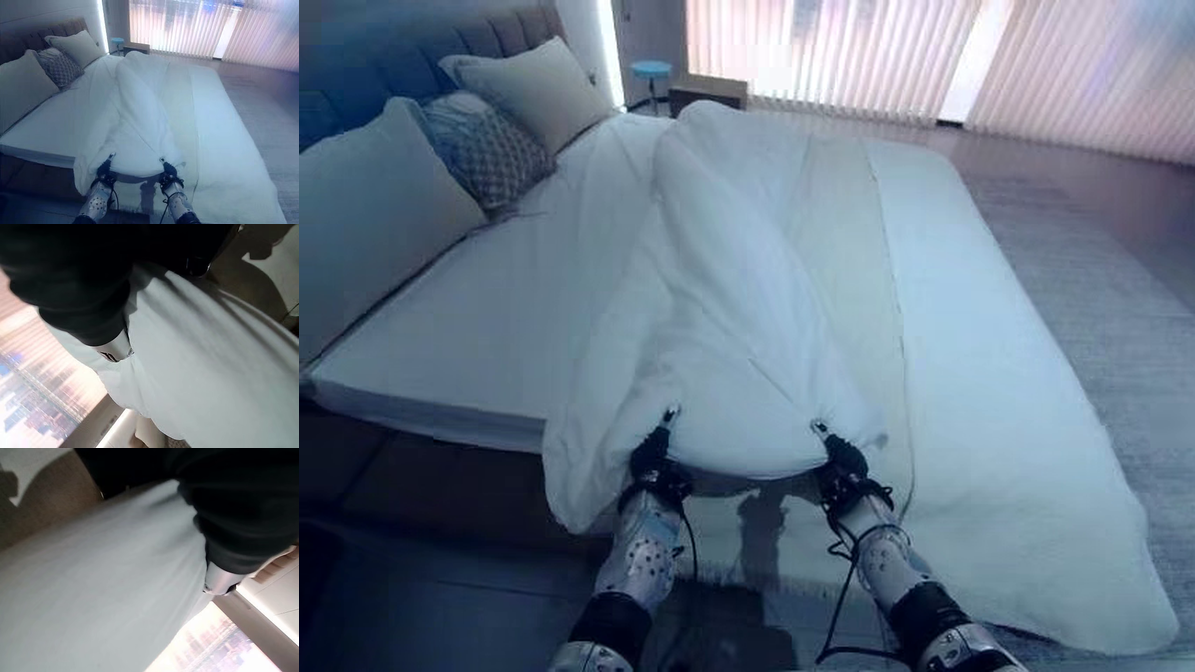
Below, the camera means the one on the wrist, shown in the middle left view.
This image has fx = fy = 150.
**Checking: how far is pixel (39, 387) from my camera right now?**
1138mm

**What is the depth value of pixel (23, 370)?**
1090mm

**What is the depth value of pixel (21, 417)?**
1066mm

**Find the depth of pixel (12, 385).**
1052mm

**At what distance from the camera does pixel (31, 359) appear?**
1122mm

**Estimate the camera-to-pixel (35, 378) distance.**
1129mm

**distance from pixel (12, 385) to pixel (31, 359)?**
209mm

